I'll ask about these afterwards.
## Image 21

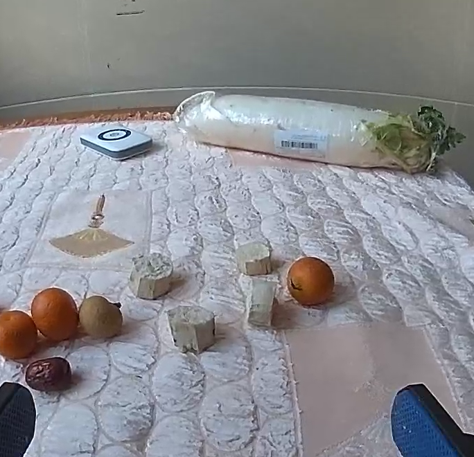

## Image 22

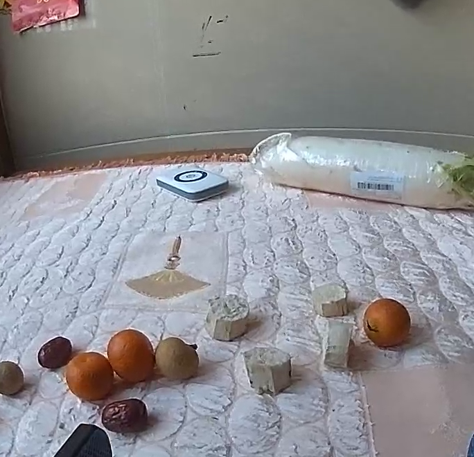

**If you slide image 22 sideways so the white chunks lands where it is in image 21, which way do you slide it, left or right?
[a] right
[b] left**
[b] left

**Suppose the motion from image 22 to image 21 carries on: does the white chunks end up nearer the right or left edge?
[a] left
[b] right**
[a] left

